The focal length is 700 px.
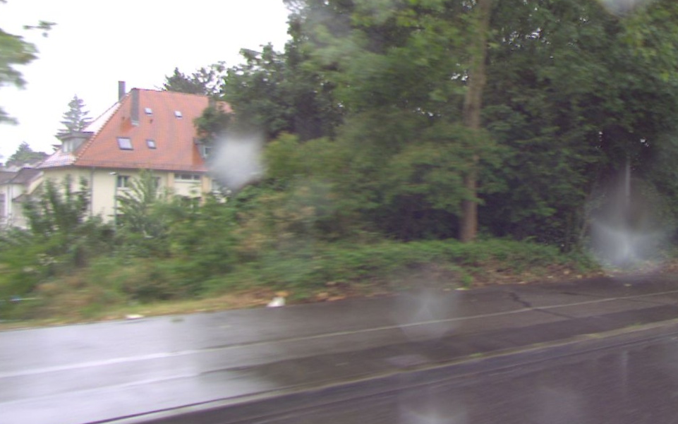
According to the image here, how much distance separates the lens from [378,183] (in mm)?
12182

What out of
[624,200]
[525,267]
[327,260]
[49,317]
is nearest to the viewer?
[49,317]

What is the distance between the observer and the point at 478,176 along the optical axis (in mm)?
12468

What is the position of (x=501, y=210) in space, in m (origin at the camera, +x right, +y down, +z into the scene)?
(3.32, -0.03, 13.99)

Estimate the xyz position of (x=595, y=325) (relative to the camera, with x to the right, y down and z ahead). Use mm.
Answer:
(3172, 1349, 8356)

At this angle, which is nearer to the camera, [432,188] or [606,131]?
[432,188]

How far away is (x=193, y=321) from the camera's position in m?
8.29

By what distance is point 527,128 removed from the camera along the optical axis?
45.5 feet

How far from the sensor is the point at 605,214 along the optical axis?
1618 centimetres

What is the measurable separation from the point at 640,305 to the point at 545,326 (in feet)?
8.65

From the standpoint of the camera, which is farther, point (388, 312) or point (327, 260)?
point (327, 260)

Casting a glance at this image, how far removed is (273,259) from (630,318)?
5.22 meters

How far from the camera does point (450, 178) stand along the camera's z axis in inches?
458

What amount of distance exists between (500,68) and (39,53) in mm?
9813

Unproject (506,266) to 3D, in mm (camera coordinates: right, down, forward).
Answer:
(3063, 961, 12568)

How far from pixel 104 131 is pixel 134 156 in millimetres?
2925

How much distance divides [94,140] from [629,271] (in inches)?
1794

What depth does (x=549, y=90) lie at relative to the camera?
1348 cm

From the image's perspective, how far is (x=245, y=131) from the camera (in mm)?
22652

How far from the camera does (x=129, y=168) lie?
5325cm

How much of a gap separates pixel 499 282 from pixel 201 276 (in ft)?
16.5

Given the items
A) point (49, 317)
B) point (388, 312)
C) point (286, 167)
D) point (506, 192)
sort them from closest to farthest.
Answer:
point (49, 317)
point (388, 312)
point (286, 167)
point (506, 192)
